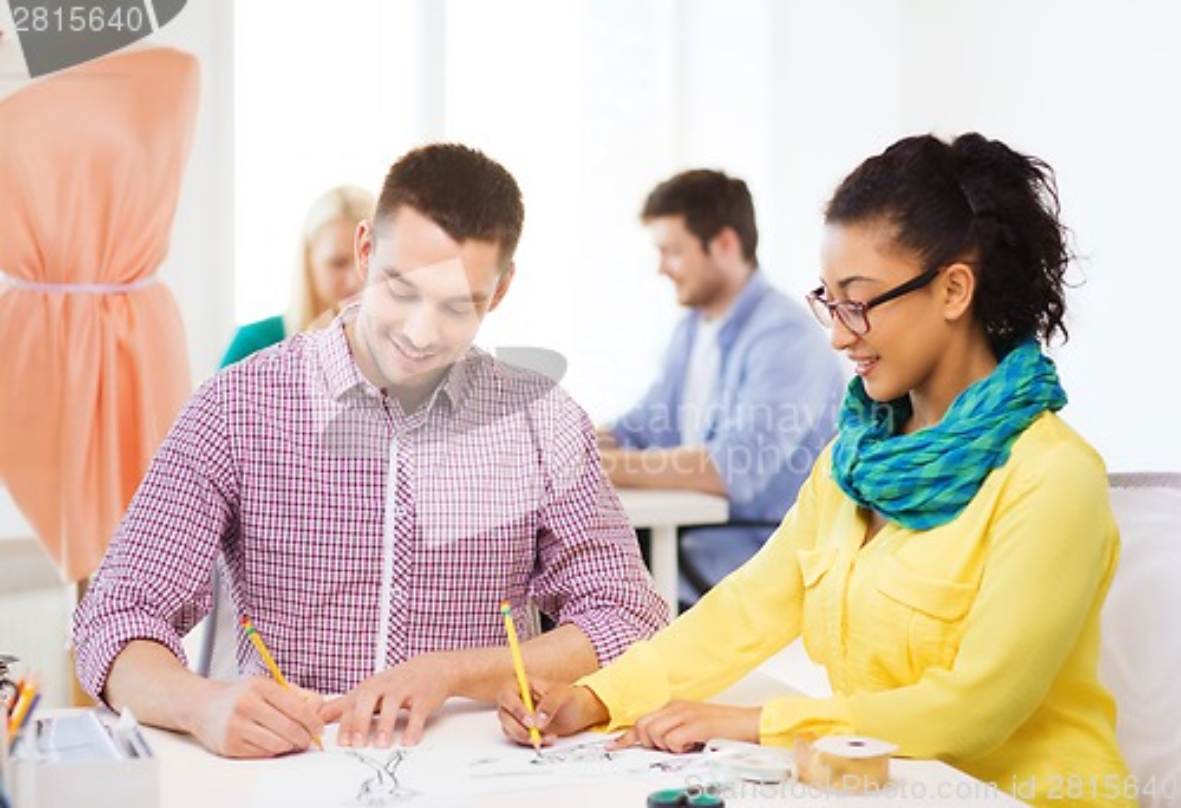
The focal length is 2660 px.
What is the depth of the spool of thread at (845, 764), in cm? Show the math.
Opposite edges: (795, 759), (890, 768)
Actual size: about 7.8 cm
Apparent size = sqrt((890 - 795)^2 + (768 - 759)^2) = 95 px
Distance = focal length * actual size / apparent size = 2660 * 7.8 / 95 = 218.4 cm
